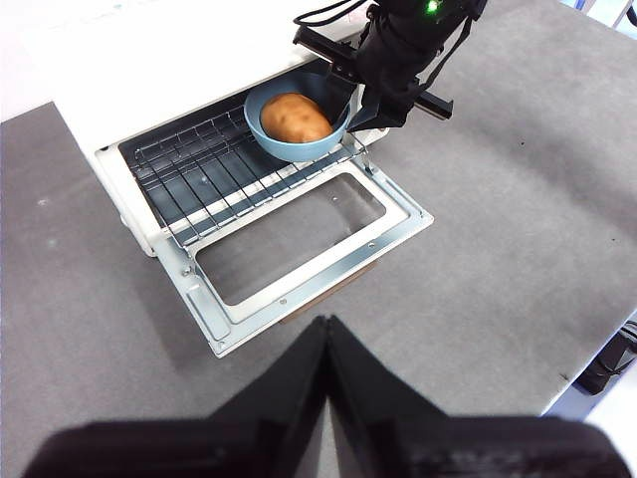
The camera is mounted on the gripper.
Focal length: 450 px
1. Looking at this frame, how far are the fingertips from the orange-brown potato near (296, 117)? (Unit: millimetres)
427
